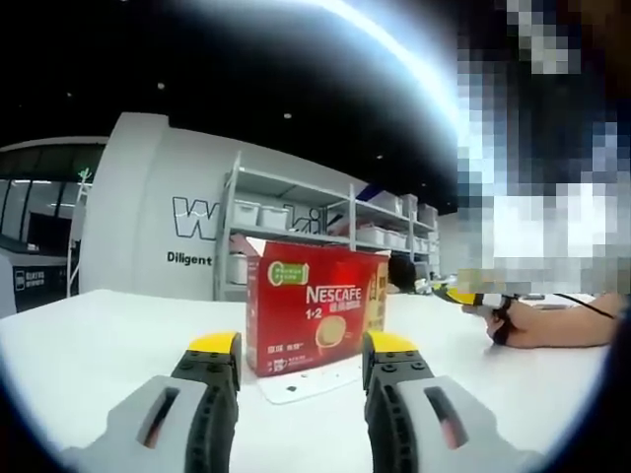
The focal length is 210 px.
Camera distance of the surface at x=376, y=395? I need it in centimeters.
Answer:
5.9 centimeters from the camera.
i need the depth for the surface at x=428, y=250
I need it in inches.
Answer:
150.3 inches from the camera.
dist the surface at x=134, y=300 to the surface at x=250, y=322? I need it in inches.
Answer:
21.2 inches
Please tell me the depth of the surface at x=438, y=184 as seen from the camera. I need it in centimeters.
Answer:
It's roughly 363.2 centimeters from the lens.
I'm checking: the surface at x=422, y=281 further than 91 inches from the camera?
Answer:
No.
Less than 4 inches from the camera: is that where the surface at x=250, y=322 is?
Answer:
No.
